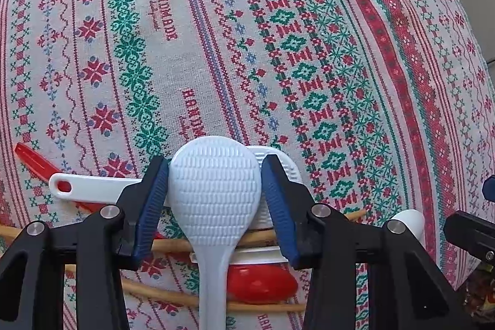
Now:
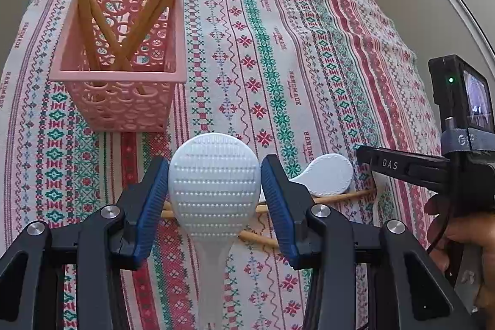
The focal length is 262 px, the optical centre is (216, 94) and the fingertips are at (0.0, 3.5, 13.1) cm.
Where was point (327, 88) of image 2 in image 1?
out of view
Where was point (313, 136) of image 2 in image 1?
[205, 97]
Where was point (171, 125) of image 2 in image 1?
out of view
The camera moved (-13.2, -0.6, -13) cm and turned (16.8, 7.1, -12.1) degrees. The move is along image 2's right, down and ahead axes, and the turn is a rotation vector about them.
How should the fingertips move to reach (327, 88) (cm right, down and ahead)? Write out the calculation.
In image 1: out of view, so can't triangulate
Estimated depth ≈ 29.9 cm
Right of the camera ≈ 13.6 cm
Down from the camera ≈ -0.7 cm
From the fingertips = (right, down, depth) - fingertips = (13.6, -0.7, 29.9) - (0.0, 3.5, 13.1) = (13.6, -4.2, 16.8) cm
Would closing now pinch that exact spot? no
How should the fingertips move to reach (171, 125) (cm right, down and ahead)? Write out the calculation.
In image 1: out of view, so can't triangulate
Estimated depth ≈ 23.5 cm
Right of the camera = (x - centre x) × depth / focal length = (171 - 216) × 23.5 / 262 = -4.0 cm
Down from the camera = (y - centre y) × depth / focal length = (125 - 94) × 23.5 / 262 = 2.8 cm
From the fingertips = (right, down, depth) - fingertips = (-4.0, 2.8, 23.5) - (0.0, 3.5, 13.1) = (-4.0, -0.7, 10.4) cm
Would closing now pinch that exact spot? no
